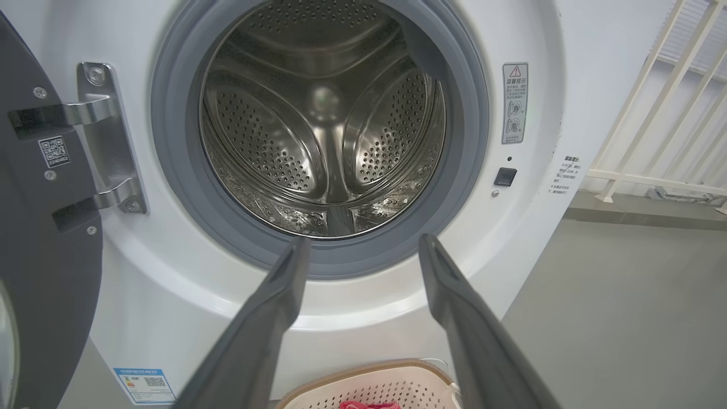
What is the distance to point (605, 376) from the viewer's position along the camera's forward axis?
78.5 cm

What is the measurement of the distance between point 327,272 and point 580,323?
108.6cm

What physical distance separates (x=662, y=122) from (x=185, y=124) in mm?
2021

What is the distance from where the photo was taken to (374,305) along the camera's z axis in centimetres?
37.9

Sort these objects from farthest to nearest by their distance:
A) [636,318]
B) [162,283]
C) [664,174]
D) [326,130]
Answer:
[664,174]
[636,318]
[326,130]
[162,283]

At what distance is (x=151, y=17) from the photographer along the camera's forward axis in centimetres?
21.5

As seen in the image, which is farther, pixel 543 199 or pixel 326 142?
pixel 326 142

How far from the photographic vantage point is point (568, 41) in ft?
0.82

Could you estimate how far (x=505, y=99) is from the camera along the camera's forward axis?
29.0 cm

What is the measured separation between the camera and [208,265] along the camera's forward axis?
34.1 cm

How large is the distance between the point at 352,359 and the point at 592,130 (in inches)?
16.92

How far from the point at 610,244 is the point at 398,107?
148.8 centimetres

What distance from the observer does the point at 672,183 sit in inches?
59.54

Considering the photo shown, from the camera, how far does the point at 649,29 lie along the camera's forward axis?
0.810ft

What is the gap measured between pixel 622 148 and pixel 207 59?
6.214 feet

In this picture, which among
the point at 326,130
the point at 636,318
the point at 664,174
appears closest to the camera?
the point at 326,130

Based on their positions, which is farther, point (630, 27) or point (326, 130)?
point (326, 130)

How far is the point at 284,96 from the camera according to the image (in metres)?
0.60

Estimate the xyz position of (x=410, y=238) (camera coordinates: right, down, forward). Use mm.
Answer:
(63, 26, 365)

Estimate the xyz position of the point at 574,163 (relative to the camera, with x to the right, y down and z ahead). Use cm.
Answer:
(25.0, -6.4, 32.2)

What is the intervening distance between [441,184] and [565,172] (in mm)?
143

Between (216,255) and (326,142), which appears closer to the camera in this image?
(216,255)

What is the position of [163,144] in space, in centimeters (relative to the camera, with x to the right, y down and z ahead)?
(-19.3, -7.2, 26.7)
